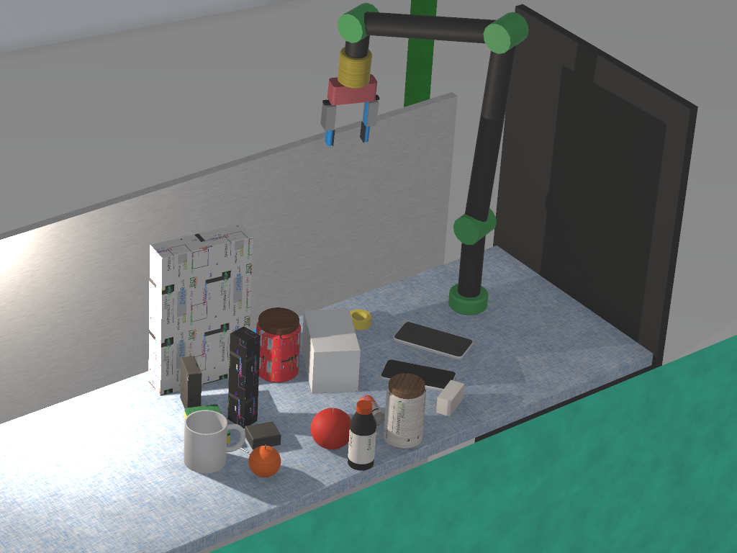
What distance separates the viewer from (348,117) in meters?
7.771

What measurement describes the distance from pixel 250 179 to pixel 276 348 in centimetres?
43.9

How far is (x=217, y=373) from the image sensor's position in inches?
195.10

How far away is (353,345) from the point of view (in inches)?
193.71

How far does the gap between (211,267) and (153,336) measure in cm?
18.7

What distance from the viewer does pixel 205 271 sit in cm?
481.2

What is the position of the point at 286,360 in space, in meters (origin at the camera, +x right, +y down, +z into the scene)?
(-0.161, 0.166, 4.941)

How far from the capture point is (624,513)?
4715 mm

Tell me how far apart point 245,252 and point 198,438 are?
0.398 metres

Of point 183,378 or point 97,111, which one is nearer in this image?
point 183,378

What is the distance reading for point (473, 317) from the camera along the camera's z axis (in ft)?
17.101

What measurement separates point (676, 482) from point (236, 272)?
36.91 inches

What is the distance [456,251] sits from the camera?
23.375 ft

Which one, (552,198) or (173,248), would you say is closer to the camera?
(173,248)

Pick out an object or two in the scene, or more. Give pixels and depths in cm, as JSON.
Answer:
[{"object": "block", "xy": [450, 398], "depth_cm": 489.3}]

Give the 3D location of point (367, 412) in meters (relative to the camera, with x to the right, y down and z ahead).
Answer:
(-0.002, 0.255, 4.681)

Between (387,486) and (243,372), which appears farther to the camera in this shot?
(243,372)

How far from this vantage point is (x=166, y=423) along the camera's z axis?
483.5 centimetres
